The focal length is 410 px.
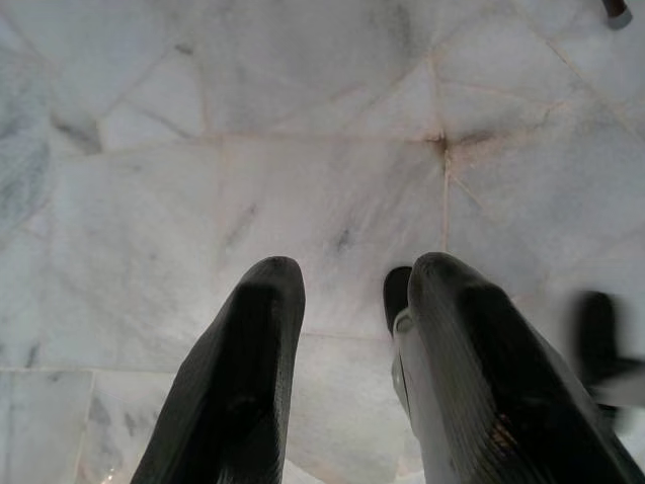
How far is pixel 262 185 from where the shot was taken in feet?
2.254

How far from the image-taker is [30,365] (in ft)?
2.457

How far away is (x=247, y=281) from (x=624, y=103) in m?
0.748

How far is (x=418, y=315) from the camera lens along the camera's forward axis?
95 mm

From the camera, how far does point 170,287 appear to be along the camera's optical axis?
70.9cm

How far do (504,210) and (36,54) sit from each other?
0.899 metres

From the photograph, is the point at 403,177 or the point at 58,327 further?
the point at 58,327

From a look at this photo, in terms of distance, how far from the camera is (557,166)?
24.70 inches

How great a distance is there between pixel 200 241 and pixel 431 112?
43.4 centimetres

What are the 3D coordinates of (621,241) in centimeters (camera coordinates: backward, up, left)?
(-61.0, 0.1, -44.7)

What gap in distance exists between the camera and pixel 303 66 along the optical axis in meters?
0.680

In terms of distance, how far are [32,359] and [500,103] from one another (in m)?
0.918

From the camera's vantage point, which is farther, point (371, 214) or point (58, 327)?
point (58, 327)

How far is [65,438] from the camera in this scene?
740mm

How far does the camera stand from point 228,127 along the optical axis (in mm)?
694

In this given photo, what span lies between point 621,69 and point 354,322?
1.855 feet

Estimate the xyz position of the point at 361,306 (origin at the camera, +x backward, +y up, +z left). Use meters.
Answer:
(-0.663, -0.103, -0.063)

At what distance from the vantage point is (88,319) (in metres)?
0.732

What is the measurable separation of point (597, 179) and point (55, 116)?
0.928m

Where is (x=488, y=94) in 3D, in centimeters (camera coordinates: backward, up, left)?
(-64.5, 23.2, -26.1)
